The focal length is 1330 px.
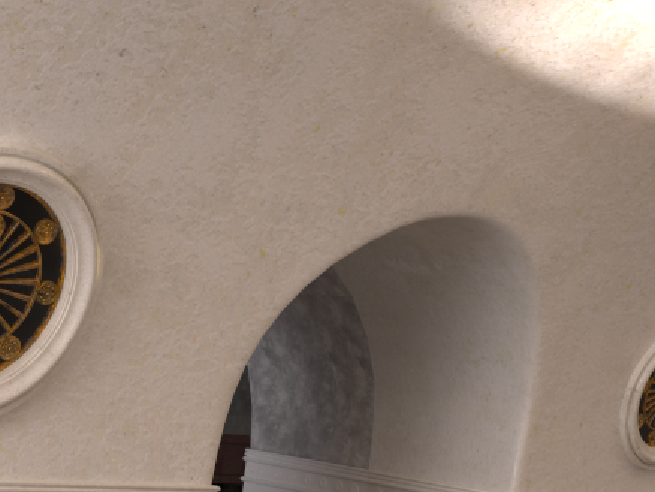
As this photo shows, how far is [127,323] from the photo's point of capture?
6193mm

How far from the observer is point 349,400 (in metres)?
9.78

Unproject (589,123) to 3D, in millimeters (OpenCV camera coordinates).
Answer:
(1434, -664, 7315)

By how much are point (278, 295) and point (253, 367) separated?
3777mm

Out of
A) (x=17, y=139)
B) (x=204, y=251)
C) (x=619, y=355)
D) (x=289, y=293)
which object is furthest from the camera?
(x=619, y=355)

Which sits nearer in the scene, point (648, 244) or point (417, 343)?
point (648, 244)

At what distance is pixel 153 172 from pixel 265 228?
79 cm

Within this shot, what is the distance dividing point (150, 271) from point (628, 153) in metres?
3.07

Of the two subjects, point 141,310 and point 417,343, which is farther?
point 417,343

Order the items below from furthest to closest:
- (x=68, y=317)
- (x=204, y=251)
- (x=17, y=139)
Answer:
(x=204, y=251), (x=68, y=317), (x=17, y=139)

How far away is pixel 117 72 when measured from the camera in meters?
5.50

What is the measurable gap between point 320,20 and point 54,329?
5.83 ft

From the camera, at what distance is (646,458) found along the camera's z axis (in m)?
9.73

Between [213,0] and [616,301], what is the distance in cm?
438

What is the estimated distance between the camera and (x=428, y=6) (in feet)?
19.7

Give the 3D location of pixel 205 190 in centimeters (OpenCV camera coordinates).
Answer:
(-56, -25, 616)

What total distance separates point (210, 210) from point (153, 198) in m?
0.34

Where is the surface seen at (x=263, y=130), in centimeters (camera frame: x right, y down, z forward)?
(-29, -52, 615)

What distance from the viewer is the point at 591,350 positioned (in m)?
8.97

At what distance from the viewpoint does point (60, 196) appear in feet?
18.3

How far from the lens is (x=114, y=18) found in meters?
5.30

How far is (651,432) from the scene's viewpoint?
9880 millimetres

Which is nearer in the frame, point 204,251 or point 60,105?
point 60,105
